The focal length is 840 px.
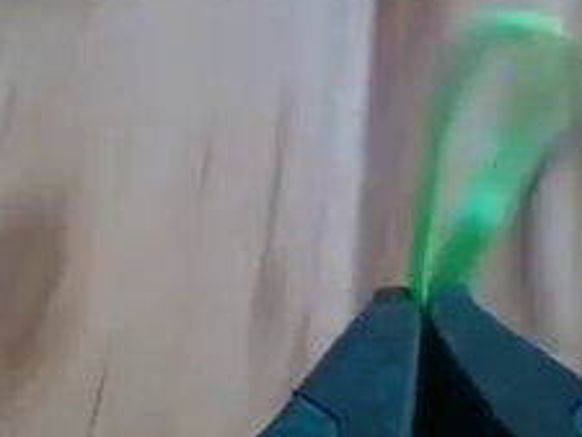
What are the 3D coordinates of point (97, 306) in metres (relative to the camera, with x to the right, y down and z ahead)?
(-0.037, 0.017, 0.165)

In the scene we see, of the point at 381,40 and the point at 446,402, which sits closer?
the point at 446,402

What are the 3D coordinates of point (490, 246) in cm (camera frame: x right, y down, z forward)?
(4.0, 0.6, 16.5)

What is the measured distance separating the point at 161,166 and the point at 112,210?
1.3cm

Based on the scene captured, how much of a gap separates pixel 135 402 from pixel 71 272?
1.11 inches

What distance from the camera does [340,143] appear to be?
172 mm

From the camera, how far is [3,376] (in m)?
0.16

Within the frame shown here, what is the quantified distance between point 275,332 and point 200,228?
0.03m

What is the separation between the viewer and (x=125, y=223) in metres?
0.17

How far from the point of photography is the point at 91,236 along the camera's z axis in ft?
0.56

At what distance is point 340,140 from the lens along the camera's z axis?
172 mm

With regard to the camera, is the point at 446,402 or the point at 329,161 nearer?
the point at 446,402

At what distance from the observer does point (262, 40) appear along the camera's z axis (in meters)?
0.18

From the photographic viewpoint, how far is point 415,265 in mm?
165

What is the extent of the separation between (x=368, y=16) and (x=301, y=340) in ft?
0.23

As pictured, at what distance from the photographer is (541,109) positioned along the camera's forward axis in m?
0.17
